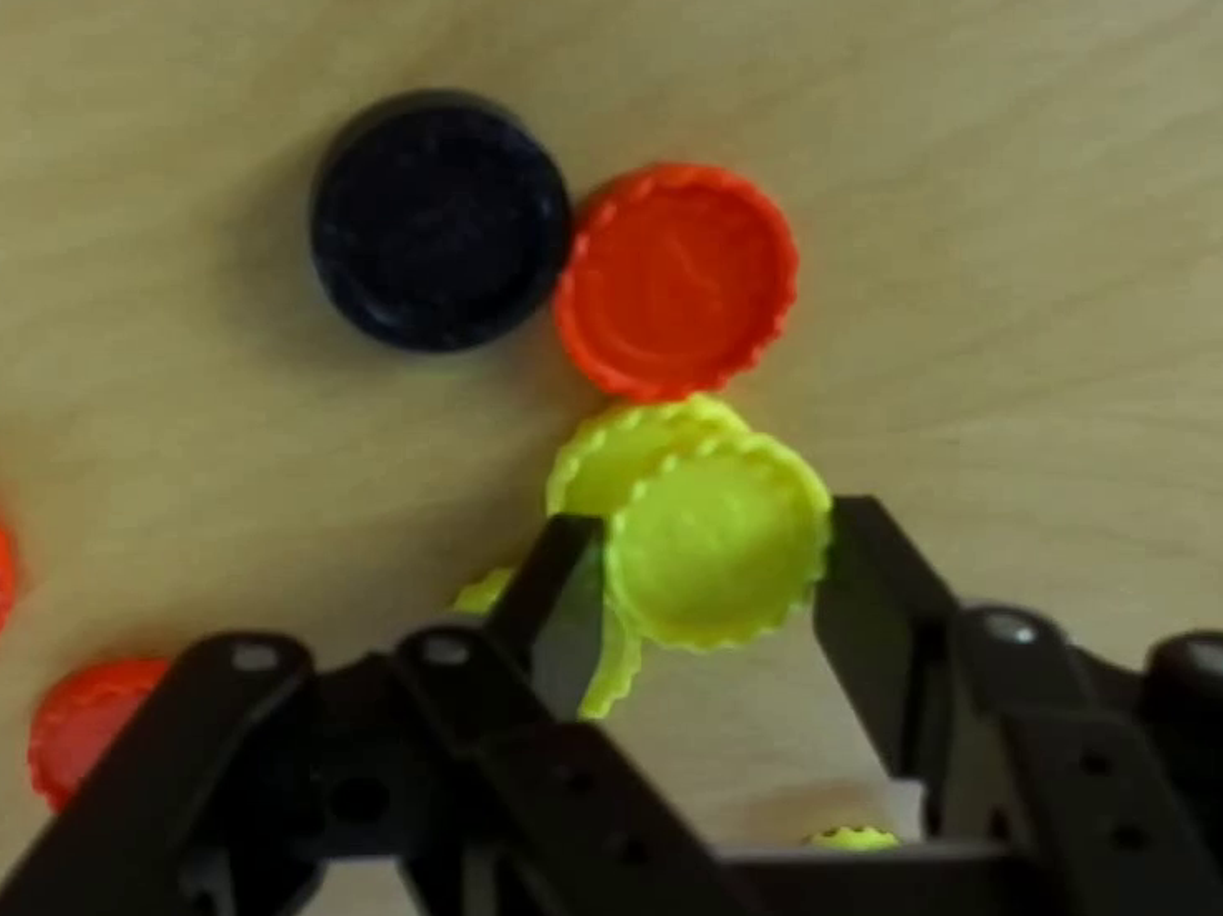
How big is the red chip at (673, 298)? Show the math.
Physical size ≈ 3.3 cm
Endpoints: (639, 402), (717, 168)
Size in pixels = √((717 − 639)² + (402 − 168)²) = 247 px
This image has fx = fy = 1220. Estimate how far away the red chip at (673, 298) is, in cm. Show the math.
Distance = focal length × physical size / size in pixels = 1220 × 3.3 / 247 = 16.3 cm
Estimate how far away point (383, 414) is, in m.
0.168
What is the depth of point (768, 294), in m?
0.161
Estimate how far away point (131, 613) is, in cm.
17.8
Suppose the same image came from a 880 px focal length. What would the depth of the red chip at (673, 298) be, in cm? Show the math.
Distance = focal length × physical size / size in pixels = 880 × 3.3 / 247 = 11.8 cm
